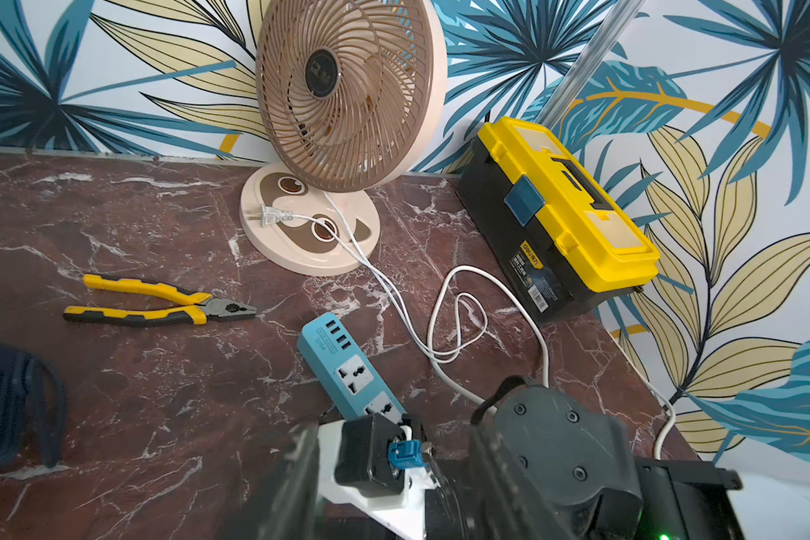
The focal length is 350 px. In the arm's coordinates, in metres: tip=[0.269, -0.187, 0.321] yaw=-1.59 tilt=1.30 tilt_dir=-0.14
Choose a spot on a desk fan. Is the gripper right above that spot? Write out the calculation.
Desk fan: at (342, 66)
Spot straight below the gripper: below the picture
Error right in the picture ≈ -0.036 m
Error up in the picture ≈ 0.345 m
Picture right, in the arm's axes = (cos(yaw), sin(yaw)) = (cos(-1.59), sin(-1.59)) = (-0.019, -1.000)
Picture up, in the arm's axes = (-sin(yaw), cos(yaw)) = (1.000, -0.019)
Move = error right × picture right + error up × picture up = -0.036 × (-0.019, -1.000) + 0.345 × (1.000, -0.019) = (0.346, 0.029) m
Goal = tip + move = (0.269, -0.187) + (0.346, 0.029) = (0.615, -0.158) m
Length of the move = √(0.346² + 0.029²) = 0.347 m
Lined up (within 0.02 m)? 0.347 ≥ 0.02, so no
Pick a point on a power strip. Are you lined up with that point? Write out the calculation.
Power strip: at (354, 378)
Spot straight below the gripper: below the picture
Error right in the picture ≈ 0.073 m
Error up in the picture ≈ 0.152 m
Picture right, in the arm's axes = (cos(yaw), sin(yaw)) = (cos(-1.59), sin(-1.59)) = (-0.019, -1.000)
Picture up, in the arm's axes = (-sin(yaw), cos(yaw)) = (1.000, -0.019)
Move = error right × picture right + error up × picture up = 0.073 × (-0.019, -1.000) + 0.152 × (1.000, -0.019) = (0.151, -0.076) m
Goal = tip + move = (0.269, -0.187) + (0.151, -0.076) = (0.420, -0.263) m
Length of the move = √(0.151² + (-0.076)²) = 0.169 m
Lined up (within 0.02 m)? 0.169 ≥ 0.02, so no
